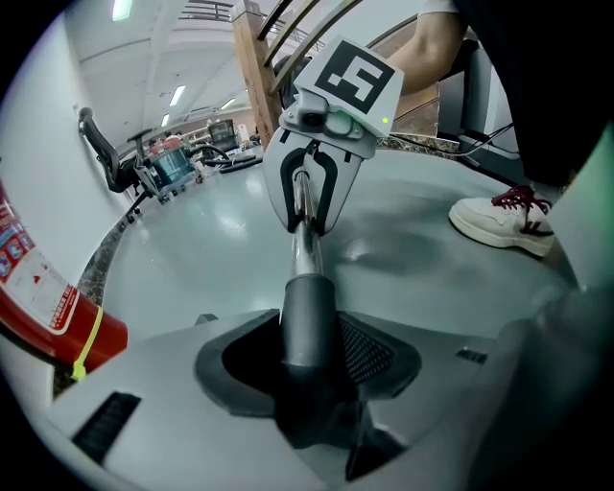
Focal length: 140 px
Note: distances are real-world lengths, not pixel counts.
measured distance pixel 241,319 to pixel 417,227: 11 inches
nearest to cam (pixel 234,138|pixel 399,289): pixel 399,289
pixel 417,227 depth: 9 inches
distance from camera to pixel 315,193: 15 inches
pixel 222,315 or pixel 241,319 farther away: pixel 222,315
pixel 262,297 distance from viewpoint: 7 inches
